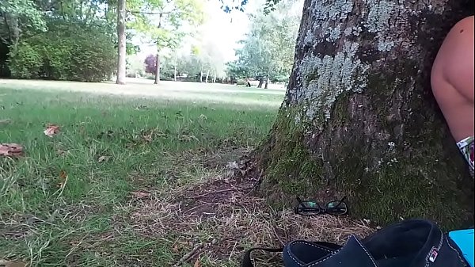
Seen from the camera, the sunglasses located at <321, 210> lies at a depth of five feet.
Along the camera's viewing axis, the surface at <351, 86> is five feet out.
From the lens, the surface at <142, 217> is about five feet away.
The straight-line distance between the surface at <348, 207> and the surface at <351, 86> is one foot.
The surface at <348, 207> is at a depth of five feet.
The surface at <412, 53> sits five feet from the camera.
